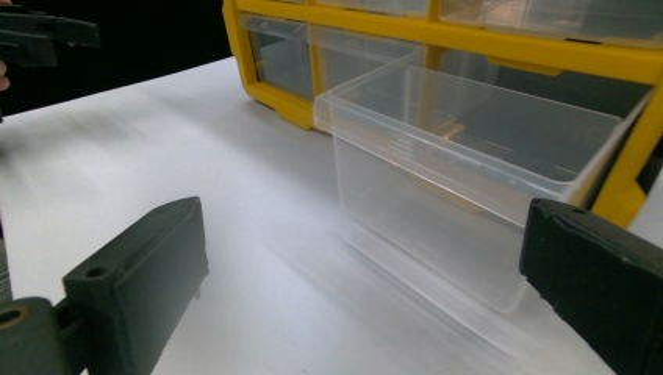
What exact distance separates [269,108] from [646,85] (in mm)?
344

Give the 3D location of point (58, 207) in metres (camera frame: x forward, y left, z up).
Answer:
(0.282, 0.228, -0.017)

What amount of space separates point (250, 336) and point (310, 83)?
244 millimetres

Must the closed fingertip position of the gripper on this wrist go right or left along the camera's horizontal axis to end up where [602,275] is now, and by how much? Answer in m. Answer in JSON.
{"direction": "right", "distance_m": 0.047}

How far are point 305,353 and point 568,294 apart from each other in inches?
5.13

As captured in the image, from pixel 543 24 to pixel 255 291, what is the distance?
0.215 m

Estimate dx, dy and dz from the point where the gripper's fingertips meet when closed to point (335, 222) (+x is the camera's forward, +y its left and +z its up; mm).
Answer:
(135, 6, -19)

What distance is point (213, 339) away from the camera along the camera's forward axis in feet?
0.593

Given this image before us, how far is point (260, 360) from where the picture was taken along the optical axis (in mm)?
171

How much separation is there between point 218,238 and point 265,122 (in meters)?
0.180

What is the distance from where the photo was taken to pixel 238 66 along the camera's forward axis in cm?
41.2

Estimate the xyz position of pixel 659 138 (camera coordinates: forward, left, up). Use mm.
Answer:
(151, -147, 22)

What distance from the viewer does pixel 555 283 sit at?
0.266 ft

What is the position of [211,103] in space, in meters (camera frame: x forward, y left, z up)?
(0.436, 0.153, 0.107)

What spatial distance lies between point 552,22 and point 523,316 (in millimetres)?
152

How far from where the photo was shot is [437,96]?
229 millimetres

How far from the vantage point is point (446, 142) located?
0.452 ft

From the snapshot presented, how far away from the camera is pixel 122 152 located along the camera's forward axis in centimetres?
34.9

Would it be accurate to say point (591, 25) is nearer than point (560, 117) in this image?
Yes

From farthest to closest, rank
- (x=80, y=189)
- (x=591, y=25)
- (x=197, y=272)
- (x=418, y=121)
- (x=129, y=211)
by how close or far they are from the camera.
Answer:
1. (x=80, y=189)
2. (x=129, y=211)
3. (x=418, y=121)
4. (x=591, y=25)
5. (x=197, y=272)

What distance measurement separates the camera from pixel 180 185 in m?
0.296

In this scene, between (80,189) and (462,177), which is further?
(80,189)

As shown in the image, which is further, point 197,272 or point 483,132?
point 483,132

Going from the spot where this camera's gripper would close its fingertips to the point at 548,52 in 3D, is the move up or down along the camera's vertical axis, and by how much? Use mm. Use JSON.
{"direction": "up", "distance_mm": 74}

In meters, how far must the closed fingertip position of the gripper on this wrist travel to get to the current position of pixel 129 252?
0.068

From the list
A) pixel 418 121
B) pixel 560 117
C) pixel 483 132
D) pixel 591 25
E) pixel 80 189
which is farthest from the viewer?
pixel 80 189

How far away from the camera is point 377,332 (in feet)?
0.586
